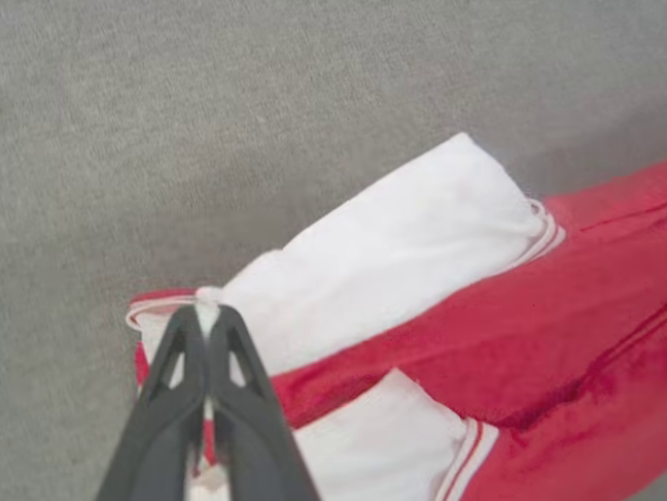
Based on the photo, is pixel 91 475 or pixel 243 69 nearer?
pixel 91 475

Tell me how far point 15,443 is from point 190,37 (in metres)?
0.226

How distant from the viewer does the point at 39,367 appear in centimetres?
21.4

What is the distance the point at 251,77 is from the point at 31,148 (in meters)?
0.123

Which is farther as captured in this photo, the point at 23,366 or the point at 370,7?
the point at 370,7

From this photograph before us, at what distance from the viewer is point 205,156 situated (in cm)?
25.6

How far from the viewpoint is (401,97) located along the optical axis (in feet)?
0.970

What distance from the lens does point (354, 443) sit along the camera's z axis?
24.1 centimetres

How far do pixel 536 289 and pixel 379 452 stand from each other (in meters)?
0.115

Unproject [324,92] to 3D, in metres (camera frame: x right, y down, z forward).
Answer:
(-0.005, -0.087, 0.282)

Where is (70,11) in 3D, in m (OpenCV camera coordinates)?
(-0.144, -0.134, 0.253)

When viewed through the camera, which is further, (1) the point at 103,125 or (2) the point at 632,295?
(2) the point at 632,295

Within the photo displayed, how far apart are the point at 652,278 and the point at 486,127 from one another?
0.118m

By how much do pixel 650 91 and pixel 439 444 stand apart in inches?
10.25

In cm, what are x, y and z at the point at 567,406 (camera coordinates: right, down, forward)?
(11.4, 7.8, 28.5)

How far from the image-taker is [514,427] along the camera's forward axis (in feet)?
0.909

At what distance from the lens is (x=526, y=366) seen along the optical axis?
0.286 meters

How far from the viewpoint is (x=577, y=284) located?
0.960 ft

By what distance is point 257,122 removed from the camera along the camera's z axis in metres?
0.268

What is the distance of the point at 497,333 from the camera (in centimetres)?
28.2

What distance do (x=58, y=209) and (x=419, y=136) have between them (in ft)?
0.646
